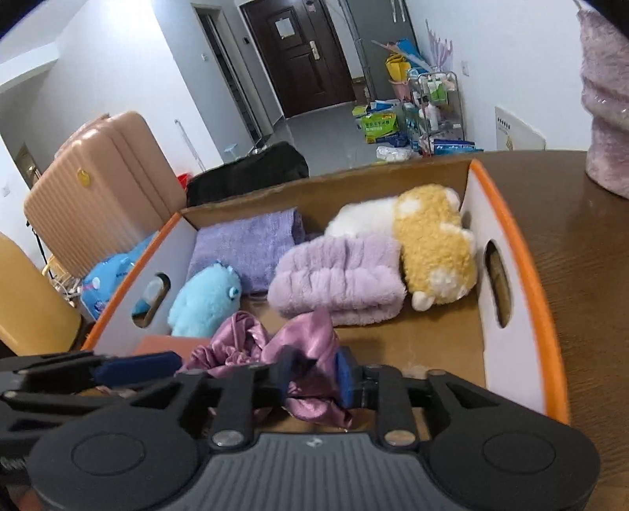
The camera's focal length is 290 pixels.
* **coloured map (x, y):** Coloured map not found.
* **the orange-rimmed cardboard box seen at [527, 275] distance from viewpoint:** 12.0 centimeters.
* **the yellow-white plush depth:** 18.6 centimeters.
* **pixel of the pink satin scrunchie bow:** [317, 339]
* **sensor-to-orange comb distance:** No orange comb visible.
